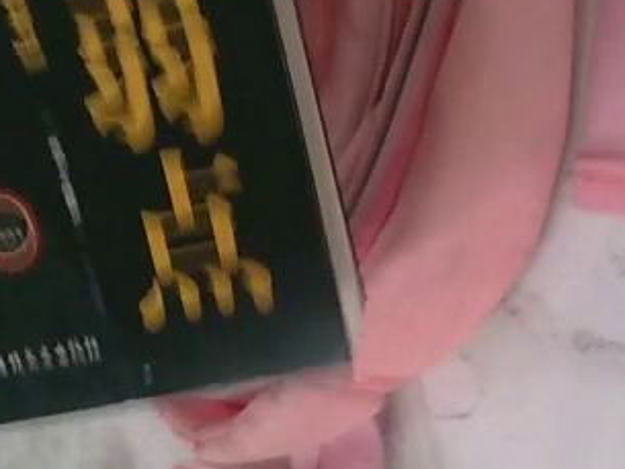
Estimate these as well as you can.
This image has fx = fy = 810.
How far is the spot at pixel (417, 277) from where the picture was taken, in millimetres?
249 mm

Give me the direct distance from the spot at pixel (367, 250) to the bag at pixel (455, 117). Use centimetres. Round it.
5 cm

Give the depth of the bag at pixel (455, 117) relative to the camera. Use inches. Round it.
9 in

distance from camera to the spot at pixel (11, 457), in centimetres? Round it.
69 cm

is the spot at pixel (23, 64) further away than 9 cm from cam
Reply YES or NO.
YES

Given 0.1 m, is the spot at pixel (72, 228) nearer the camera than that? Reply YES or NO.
NO

